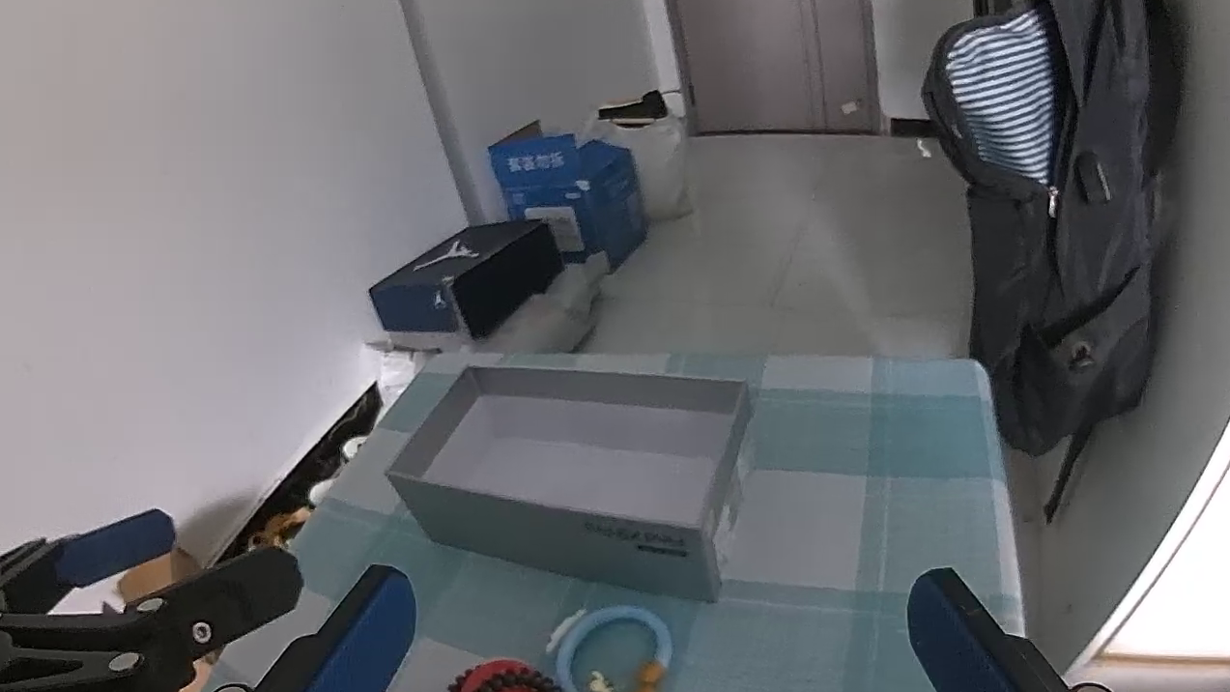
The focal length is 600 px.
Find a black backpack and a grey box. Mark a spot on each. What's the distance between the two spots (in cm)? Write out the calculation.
Black backpack: pixel (1048, 100), depth ~ 34.9 cm
Grey box: pixel (598, 476), depth ~ 35.6 cm
Offset in the image plane ~ 43.6 cm
Depth offset = 35.6 - 34.9 = 0.7 cm
Total distance = sqrt(offset in the image plane**2 + depth offset**2) = sqrt(43.6**2 + 0.7**2) = 43.6 cm
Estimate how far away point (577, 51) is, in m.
1.721
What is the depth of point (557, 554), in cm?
29.2
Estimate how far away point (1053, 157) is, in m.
0.368
